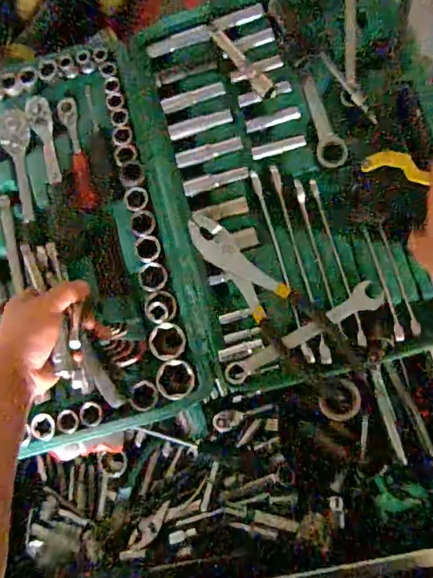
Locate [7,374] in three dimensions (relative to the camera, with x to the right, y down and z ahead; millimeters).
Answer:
(-190, 78, 441)

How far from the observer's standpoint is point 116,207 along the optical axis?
53.5 cm

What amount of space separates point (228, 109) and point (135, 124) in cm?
11.0

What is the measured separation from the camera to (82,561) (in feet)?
2.236

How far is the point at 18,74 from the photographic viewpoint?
1.885 feet

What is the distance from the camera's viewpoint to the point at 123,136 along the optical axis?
1.776 ft

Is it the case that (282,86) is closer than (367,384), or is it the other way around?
(282,86)

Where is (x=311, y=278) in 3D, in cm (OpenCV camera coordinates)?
(10.5, -1.2, 50.8)

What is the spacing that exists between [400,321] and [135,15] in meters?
0.537

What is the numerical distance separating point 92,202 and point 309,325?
284mm

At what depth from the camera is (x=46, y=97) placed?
567 millimetres

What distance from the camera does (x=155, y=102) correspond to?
0.547m

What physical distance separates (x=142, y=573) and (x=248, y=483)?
192 millimetres

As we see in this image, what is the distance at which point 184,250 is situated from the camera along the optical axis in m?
0.518

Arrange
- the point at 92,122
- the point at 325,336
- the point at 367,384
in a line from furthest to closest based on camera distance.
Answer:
the point at 367,384 → the point at 92,122 → the point at 325,336

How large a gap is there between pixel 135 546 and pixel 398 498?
367 mm

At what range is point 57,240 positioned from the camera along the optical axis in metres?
0.543

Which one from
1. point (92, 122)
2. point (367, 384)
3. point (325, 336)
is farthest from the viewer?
point (367, 384)

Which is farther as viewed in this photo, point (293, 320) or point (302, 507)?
point (302, 507)

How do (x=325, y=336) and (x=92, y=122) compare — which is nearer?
(x=325, y=336)

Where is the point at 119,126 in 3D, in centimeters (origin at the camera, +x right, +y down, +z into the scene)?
(-11.2, -19.1, 54.3)

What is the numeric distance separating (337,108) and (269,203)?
13.8cm

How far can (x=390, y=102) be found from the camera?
512 millimetres
